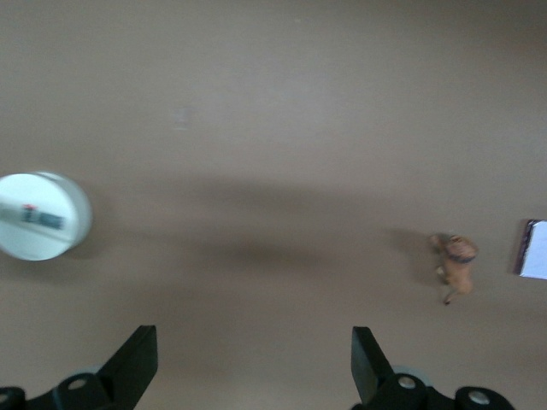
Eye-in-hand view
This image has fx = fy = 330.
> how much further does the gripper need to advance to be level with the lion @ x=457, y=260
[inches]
approximately 10.5 inches
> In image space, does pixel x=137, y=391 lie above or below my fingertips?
below
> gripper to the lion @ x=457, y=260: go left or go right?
right
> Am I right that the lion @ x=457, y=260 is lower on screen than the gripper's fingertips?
no
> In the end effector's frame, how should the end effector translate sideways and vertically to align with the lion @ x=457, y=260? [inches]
9.7 inches to the right / 1.2 inches down
